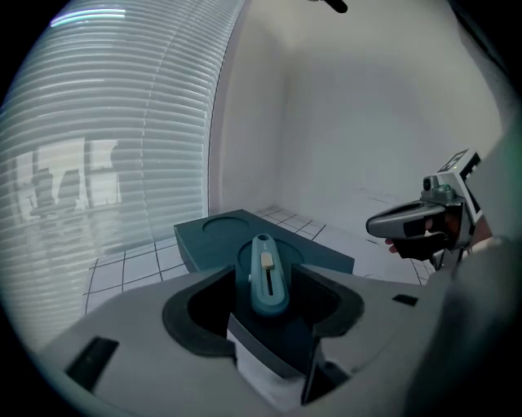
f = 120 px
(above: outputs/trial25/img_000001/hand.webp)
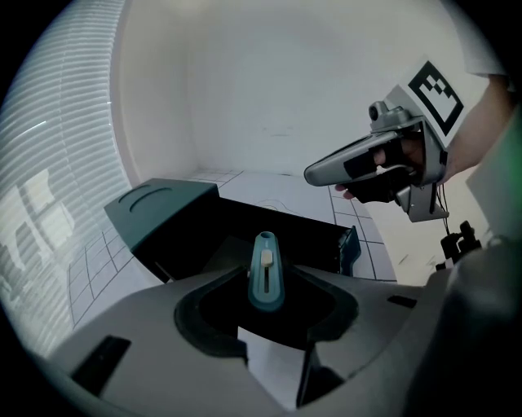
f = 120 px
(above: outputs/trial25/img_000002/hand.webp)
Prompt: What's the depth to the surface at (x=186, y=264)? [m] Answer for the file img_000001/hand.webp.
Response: about 0.163 meters

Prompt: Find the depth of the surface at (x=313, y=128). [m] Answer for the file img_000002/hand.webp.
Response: about 0.298 meters

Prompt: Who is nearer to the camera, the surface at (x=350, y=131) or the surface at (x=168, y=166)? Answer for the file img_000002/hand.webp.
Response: the surface at (x=350, y=131)

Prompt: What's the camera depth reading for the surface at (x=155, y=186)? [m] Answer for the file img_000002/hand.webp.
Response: about 0.197 meters

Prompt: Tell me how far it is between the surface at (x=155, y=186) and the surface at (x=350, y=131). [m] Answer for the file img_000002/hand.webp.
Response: about 0.488 meters

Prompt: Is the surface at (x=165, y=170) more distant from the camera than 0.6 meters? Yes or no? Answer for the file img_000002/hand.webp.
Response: no

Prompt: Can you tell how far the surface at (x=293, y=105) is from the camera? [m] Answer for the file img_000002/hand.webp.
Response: about 0.280 meters

